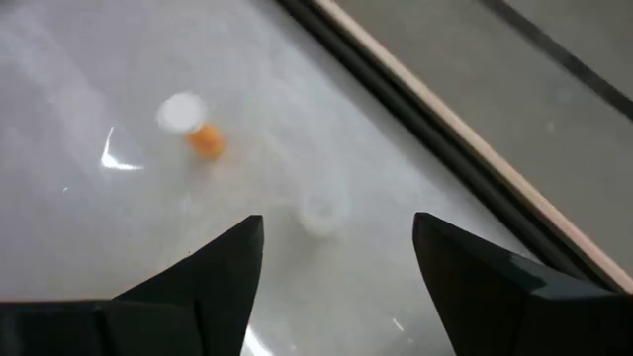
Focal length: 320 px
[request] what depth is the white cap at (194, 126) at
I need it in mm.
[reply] Roughly 194 mm from the viewpoint.
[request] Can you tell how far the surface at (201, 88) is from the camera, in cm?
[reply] That's 26 cm.
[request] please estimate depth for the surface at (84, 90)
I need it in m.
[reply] It's about 0.26 m away.
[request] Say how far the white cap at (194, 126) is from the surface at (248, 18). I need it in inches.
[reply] It's about 6 in.
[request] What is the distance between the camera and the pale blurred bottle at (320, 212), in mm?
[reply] Maybe 237 mm.
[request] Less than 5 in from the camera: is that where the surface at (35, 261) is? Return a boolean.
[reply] false
